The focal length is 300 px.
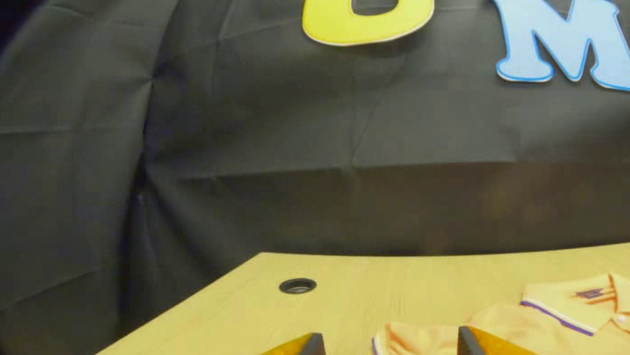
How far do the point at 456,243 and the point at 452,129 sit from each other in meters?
0.27

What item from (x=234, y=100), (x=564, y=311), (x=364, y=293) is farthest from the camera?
(x=234, y=100)

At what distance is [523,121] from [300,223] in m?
0.54

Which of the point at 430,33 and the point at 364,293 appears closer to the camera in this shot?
the point at 364,293

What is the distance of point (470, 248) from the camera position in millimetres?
515

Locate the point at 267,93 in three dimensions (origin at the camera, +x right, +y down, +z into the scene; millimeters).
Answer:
(-119, -221, 652)

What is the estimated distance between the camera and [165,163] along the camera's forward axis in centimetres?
75.3

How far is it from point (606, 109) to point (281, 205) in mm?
786

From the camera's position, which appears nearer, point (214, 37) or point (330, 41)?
point (330, 41)

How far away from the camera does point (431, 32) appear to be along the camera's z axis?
534 millimetres

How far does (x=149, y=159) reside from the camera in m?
0.77

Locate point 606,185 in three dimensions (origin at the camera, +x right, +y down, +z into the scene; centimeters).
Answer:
(60.3, -0.2, 38.0)

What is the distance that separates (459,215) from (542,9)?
61.3 centimetres

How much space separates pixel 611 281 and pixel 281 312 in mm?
491

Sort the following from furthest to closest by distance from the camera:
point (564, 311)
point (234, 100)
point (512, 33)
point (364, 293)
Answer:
point (234, 100)
point (512, 33)
point (364, 293)
point (564, 311)

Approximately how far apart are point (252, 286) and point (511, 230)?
51.7 centimetres

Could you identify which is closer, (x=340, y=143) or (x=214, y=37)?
(x=340, y=143)

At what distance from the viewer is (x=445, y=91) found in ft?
1.73

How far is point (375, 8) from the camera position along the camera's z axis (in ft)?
1.87

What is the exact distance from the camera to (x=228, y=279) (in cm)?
49.1

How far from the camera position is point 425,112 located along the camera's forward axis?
0.54m

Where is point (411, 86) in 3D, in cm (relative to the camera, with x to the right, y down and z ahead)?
(18.9, -22.0, 55.4)

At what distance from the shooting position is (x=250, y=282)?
0.47m
